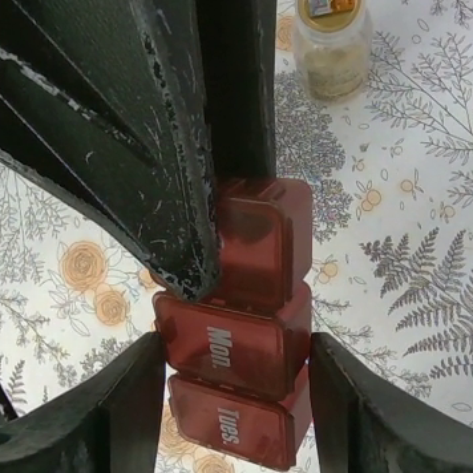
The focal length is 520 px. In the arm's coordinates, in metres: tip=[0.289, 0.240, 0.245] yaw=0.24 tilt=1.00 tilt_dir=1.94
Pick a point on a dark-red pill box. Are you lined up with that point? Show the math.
Dark-red pill box: at (257, 340)
Going straight down, the gripper lands at: (234, 347)
Gap right in the picture ≈ 0.010 m
Gap up in the picture ≈ 0.002 m
Picture right, in the arm's axes = (cos(yaw), sin(yaw)) = (cos(0.24), sin(0.24)) = (0.971, 0.238)
Picture up, in the arm's axes = (-sin(yaw), cos(yaw)) = (-0.238, 0.971)
Move = gap right * picture right + gap up * picture up = 0.010 * (0.971, 0.238) + 0.002 * (-0.238, 0.971) = (0.009, 0.004) m
Target = tip + move = (0.289, 0.240) + (0.009, 0.004) = (0.298, 0.244) m
Distance to move = sqrt(0.009^2 + 0.004^2) = 0.010 m
Lined up (within 0.02 m)? 0.010 < 0.02, so yes
